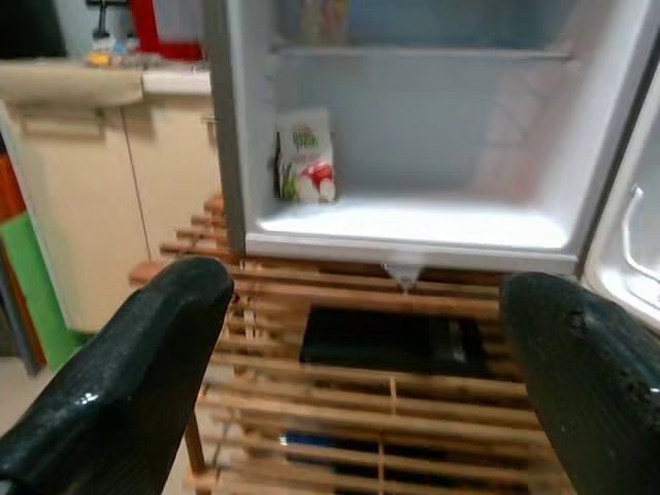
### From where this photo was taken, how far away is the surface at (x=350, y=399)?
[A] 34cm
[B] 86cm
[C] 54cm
C

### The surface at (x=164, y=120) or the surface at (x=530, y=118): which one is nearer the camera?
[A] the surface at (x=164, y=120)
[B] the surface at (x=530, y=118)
B

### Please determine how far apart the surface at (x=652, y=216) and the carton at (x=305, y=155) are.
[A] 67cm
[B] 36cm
B

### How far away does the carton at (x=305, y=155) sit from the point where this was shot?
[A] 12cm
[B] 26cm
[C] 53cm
C

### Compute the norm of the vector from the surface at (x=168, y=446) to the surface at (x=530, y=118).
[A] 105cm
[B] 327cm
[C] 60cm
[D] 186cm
C

